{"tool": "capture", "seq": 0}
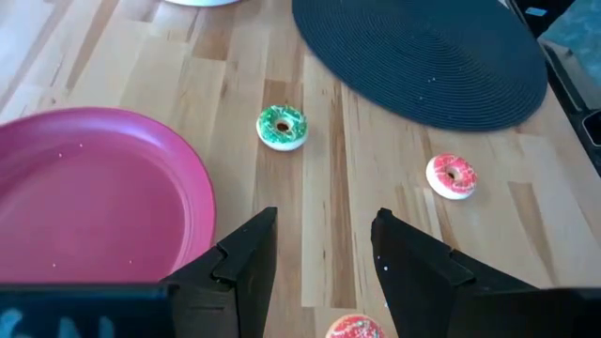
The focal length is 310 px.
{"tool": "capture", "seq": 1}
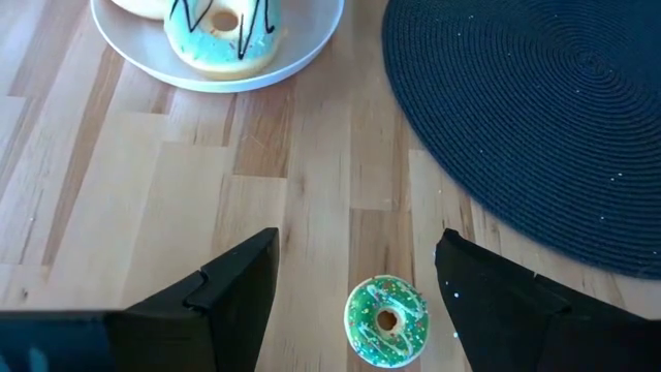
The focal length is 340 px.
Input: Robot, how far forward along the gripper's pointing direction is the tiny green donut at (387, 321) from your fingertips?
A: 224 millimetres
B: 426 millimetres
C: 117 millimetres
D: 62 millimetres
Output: D
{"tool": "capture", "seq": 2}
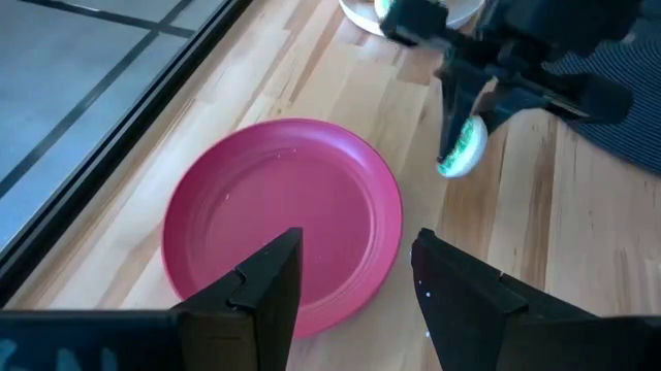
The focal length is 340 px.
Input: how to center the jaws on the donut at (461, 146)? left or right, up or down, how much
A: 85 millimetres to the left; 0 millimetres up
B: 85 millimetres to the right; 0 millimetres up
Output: B
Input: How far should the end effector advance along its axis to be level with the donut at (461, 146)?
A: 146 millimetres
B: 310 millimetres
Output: A
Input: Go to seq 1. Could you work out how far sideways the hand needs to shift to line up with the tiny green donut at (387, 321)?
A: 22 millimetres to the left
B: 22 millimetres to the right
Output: B
